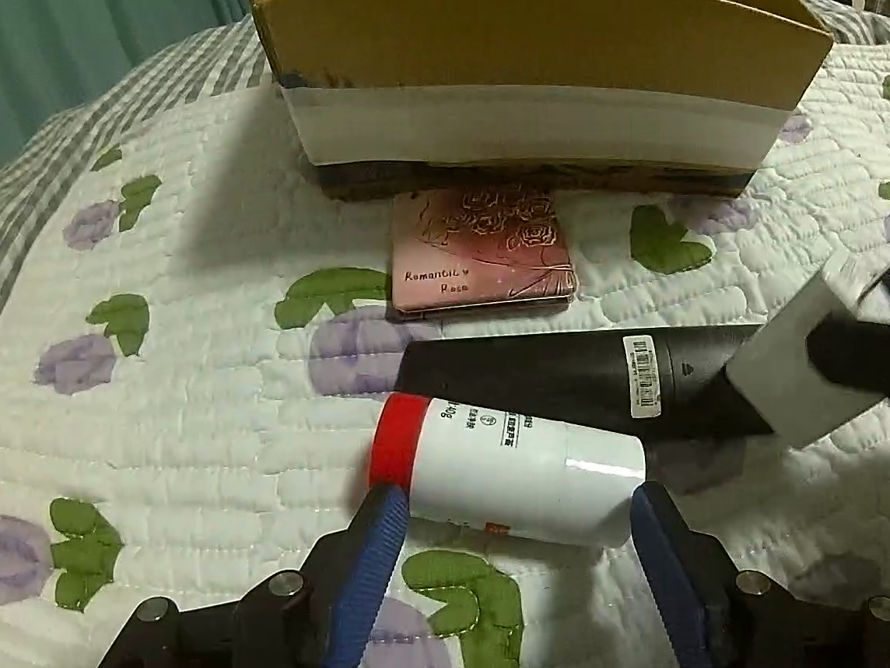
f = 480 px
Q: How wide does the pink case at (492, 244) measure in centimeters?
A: Roughly 6.8 cm.
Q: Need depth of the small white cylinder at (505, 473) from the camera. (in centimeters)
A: Roughly 11.9 cm.
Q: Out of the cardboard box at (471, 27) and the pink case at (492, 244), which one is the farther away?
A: The pink case.
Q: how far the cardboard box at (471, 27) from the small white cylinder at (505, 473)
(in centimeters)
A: Roughly 13.9 cm.
